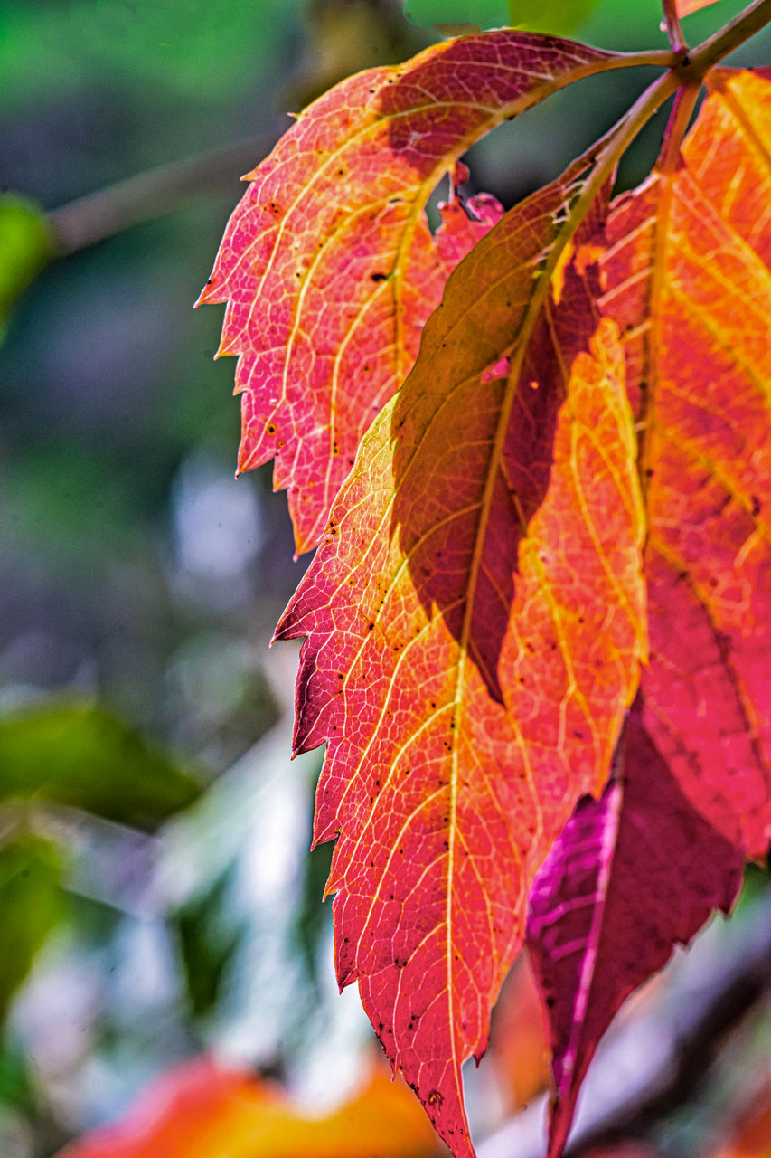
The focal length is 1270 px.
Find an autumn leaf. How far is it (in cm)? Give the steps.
Location: (471, 635)
Edges: (437, 1128), (540, 190)
Apparent span = √((540 − 437)² + (1128 − 190)²) = 944 px
True span ≈ 9.3 cm
Distance = focal length × true span / apparent span = 1270 × 9.3 / 944 = 12.5 cm
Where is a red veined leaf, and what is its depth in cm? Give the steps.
Location: (357, 248)
Edges: (246, 466), (482, 35)
Apparent span = √((482 − 246)² + (466 − 35)²) = 491 px
True span ≈ 5.3 cm
Distance = focal length × true span / apparent span = 1270 × 5.3 / 491 = 13.7 cm
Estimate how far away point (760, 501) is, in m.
0.129
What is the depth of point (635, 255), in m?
0.131
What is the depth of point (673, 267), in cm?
13.1
